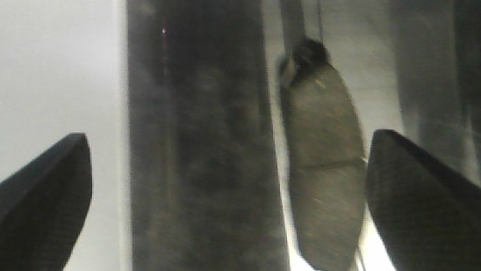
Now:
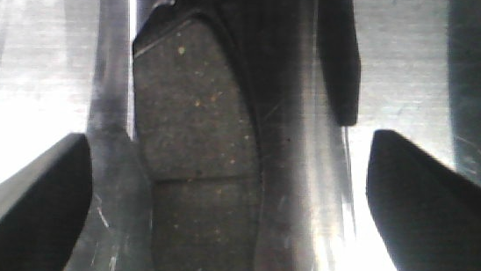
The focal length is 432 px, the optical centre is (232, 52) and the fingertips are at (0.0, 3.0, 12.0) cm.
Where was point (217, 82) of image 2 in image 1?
[339, 100]
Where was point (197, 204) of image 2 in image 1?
[329, 183]
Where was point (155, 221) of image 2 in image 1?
[304, 197]
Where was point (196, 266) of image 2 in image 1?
[331, 230]
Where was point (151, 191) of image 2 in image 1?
[300, 176]
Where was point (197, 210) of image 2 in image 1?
[330, 187]
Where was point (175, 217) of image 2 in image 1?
[316, 194]
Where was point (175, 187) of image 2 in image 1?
[316, 172]
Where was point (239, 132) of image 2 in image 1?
[353, 130]
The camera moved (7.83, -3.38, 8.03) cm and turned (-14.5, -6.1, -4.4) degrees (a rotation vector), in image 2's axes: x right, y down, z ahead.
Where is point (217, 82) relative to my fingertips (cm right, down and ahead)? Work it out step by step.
Same point in image 1: (339, 100)
Lens distortion: small
Corrected for the turn = (339, 100) rotated by (14.5, 6.1, 4.4) degrees = (390, 0)
Disparity in x = 390 - 217 = 173 px
Pixels from centre = 390 - 232 = 158 px
Depth = (focal length · move right - pixels from centre · move ahead) / disparity = (432 · 7.83 - 158 · 8.03) / 173 = (3382.56 - 1268.74) / 173 = 2113.82 / 173 = 12.2 cm
Right of the camera = (x - centre x) · depth / focal length = (217 - 232) · 12.2 / 432 = -0.4 cm
Down from the camera = (y - centre y) · depth / focal length = (82 - 52) · 12.2 / 432 = 0.8 cm
From the fingertips = (right, down, depth) - fingertips = (-0.4, 0.8, 12.2) - (0.0, 3.0, 12.0) = (-0.4, -2.2, 0.2) cm
Would closing now pinch that exact spot? no
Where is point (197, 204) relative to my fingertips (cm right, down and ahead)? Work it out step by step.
Same point in image 1: (329, 183)
Lens distortion: small
Corrected for the turn = (329, 183) rotated by (14.5, 6.1, 4.4) degrees = (367, 80)
Disparity in x = 367 - 197 = 170 px
Pixels from centre = 367 - 232 = 135 px
Depth = (focal length · move right - pixels from centre · move ahead) / disparity = (432 · 7.83 - 135 · 8.03) / 170 = (3382.56 - 1084.05) / 170 = 2298.51 / 170 = 13.5 cm
Right of the camera = (x - centre x) · depth / focal length = (197 - 232) · 13.5 / 432 = -1.1 cm
Down from the camera = (y - centre y) · depth / focal length = (204 - 52) · 13.5 / 432 = 4.8 cm
From the fingertips = (right, down, depth) - fingertips = (-1.1, 4.8, 13.5) - (0.0, 3.0, 12.0) = (-1.1, 1.8, 1.5) cm
Would closing now pinch that exact spot? no
